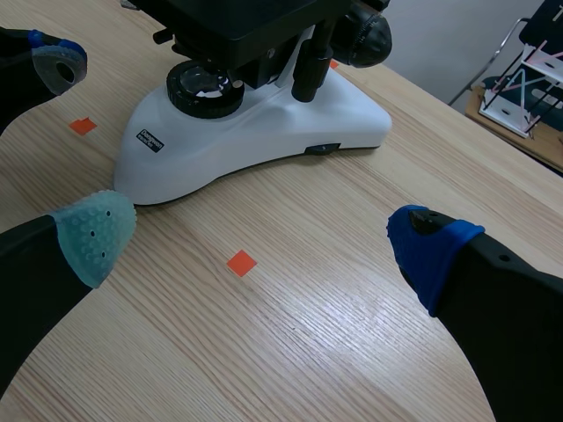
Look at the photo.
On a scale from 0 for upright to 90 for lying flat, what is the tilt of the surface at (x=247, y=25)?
~77 degrees
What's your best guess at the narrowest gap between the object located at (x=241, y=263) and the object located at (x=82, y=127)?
~19.7 centimetres
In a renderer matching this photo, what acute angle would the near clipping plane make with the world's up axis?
~57 degrees
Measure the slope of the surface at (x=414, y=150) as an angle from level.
~0 degrees
